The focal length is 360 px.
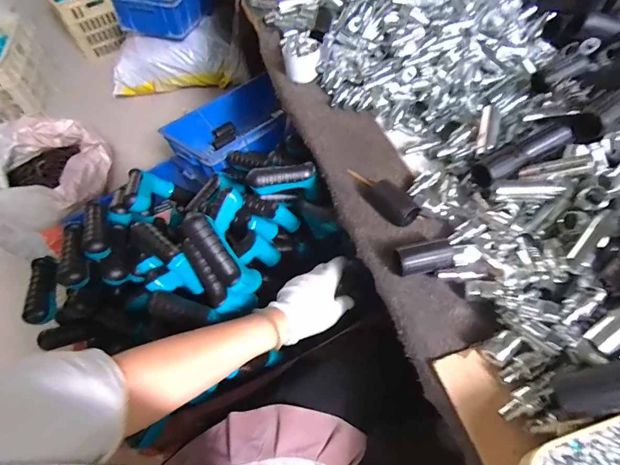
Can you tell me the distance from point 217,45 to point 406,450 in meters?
1.702

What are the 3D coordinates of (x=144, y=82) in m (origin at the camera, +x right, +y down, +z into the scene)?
(-0.767, -0.697, 1.700)

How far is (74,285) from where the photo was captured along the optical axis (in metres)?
0.520

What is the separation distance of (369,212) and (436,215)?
0.272 ft

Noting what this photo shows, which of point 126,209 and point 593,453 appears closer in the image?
point 593,453

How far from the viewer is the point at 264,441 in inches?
17.38

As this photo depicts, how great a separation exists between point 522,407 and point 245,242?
1.454 feet

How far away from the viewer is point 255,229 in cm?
62.5

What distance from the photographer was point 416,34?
0.590 m

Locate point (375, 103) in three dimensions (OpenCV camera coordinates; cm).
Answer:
(10.7, -21.1, 58.9)

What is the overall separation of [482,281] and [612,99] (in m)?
0.259

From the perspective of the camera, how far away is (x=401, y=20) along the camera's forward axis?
611mm

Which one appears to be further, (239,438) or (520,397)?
(239,438)

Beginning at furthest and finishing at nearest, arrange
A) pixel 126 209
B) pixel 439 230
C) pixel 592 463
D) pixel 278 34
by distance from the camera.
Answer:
pixel 278 34 > pixel 126 209 > pixel 439 230 > pixel 592 463

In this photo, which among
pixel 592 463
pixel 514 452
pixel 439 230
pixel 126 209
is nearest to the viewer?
pixel 592 463

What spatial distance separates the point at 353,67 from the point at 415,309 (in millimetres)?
459

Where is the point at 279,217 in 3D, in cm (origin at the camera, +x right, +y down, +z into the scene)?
(-5.3, -2.7, 64.0)

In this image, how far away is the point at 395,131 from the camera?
55.6cm

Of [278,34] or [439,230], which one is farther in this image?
[278,34]

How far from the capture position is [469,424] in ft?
1.024

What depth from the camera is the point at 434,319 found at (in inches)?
14.71

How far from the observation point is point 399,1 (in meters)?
0.605

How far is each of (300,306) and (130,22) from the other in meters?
1.528
